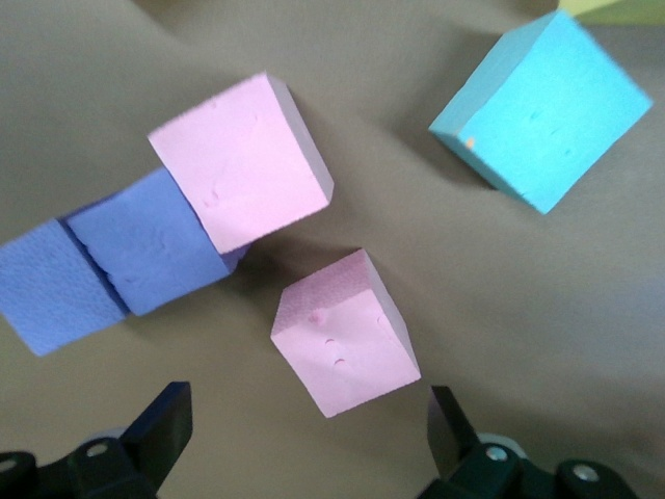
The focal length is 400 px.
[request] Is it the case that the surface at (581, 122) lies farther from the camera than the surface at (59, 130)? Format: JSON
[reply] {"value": false}
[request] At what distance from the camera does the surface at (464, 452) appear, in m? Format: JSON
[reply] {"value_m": 0.111}
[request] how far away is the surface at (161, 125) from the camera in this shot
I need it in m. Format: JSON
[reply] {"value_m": 0.233}
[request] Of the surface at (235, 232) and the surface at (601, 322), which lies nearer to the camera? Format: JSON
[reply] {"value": "surface at (235, 232)"}
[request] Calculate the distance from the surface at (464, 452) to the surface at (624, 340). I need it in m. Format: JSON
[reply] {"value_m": 0.231}
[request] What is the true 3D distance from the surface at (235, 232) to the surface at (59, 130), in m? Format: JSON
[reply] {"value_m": 0.137}
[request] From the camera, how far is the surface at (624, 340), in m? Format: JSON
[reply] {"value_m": 0.275}
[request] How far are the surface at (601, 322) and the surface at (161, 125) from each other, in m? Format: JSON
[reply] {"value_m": 0.308}
